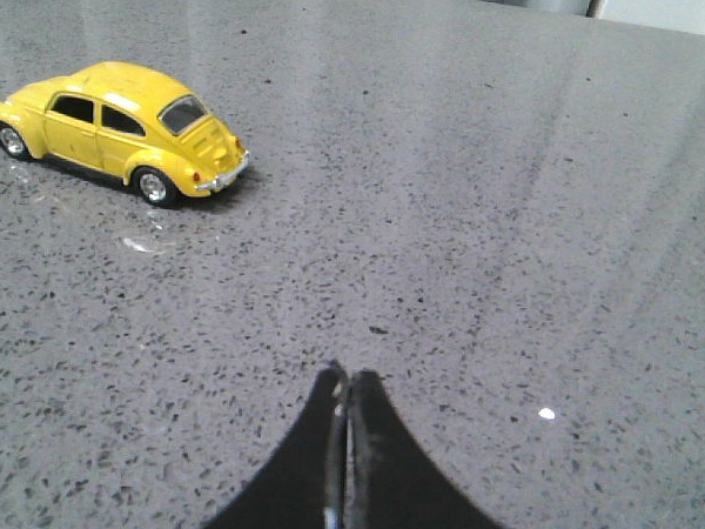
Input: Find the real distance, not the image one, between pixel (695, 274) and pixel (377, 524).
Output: about 23.0 cm
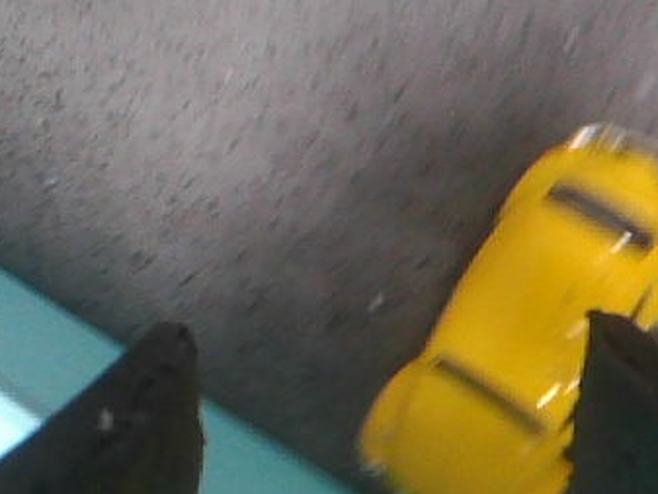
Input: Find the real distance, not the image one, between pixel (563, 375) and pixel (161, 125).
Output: about 14.3 cm
